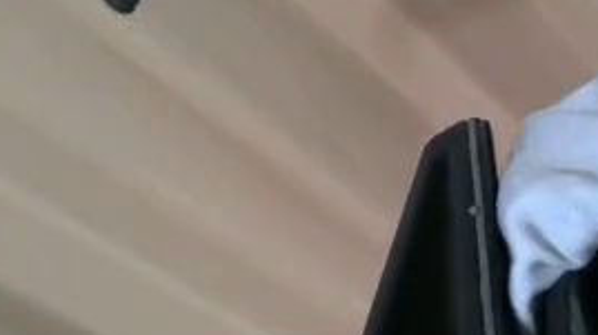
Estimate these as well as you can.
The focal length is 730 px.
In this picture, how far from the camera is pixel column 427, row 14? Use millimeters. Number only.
710

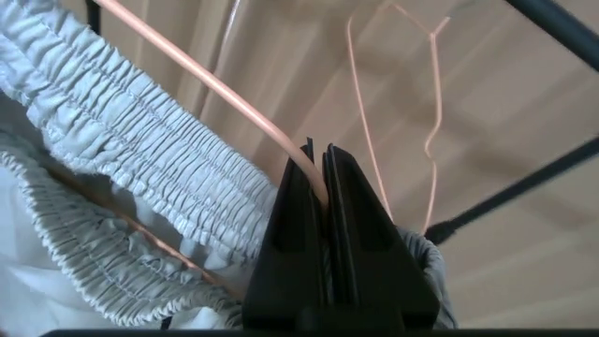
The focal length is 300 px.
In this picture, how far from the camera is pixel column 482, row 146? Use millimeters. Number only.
656

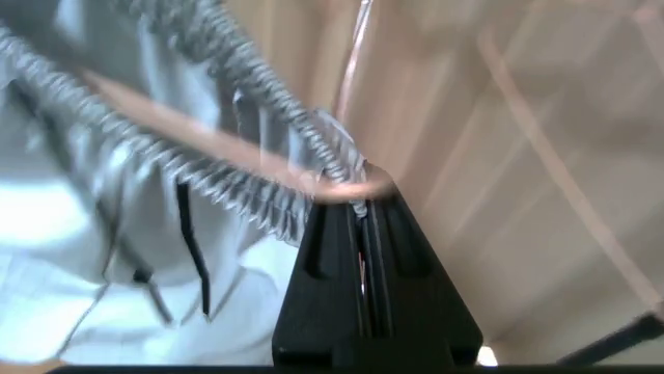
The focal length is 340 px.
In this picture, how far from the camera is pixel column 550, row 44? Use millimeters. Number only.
495

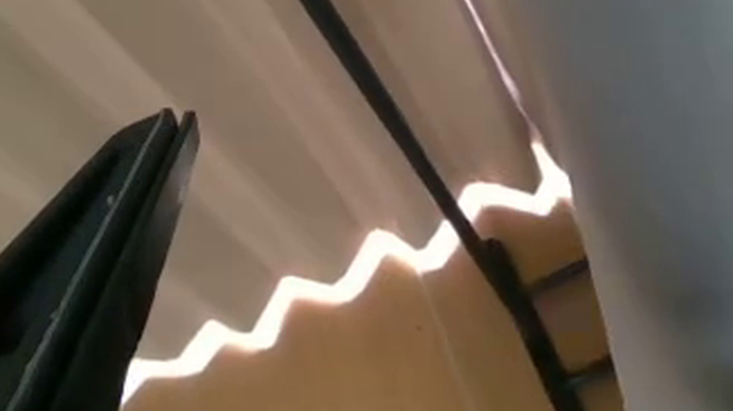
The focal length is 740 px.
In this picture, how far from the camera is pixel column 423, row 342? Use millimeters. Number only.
1192

